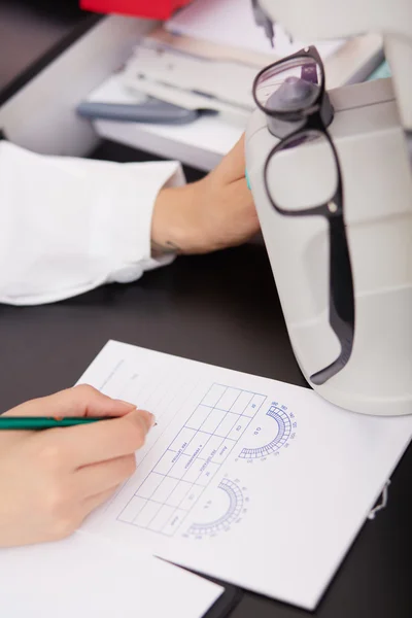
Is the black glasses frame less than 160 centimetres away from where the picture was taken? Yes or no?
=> Yes
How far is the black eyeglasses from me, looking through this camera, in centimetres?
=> 73.0
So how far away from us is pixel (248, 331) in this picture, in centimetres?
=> 90.4
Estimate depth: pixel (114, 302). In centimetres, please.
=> 97.2
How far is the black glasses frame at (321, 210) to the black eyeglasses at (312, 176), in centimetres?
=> 2.1
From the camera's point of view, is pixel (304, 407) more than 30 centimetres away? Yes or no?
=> Yes
